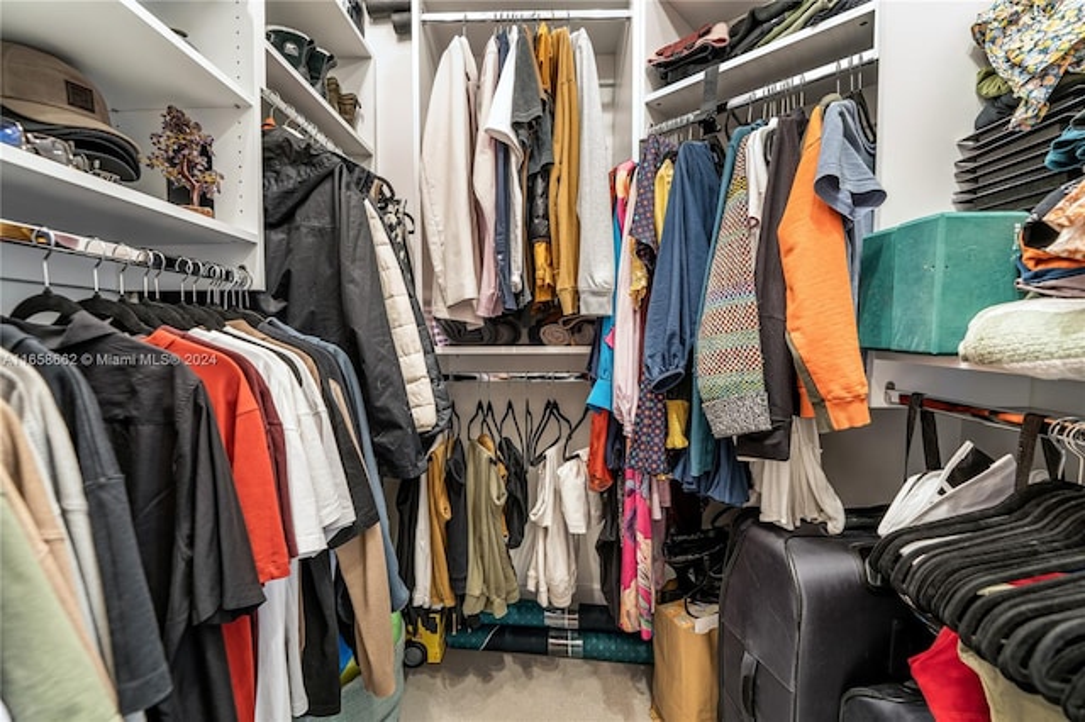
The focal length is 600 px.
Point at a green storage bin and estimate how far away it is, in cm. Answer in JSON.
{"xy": [934, 278], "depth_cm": 120.9}
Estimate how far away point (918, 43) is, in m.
1.37
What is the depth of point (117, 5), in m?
1.01
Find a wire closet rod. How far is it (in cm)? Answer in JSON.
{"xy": [770, 90], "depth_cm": 161.1}
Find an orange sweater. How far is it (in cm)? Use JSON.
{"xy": [819, 299], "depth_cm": 129.2}
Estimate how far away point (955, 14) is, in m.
1.36
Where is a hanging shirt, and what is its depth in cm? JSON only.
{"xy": [775, 294], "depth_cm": 136.4}
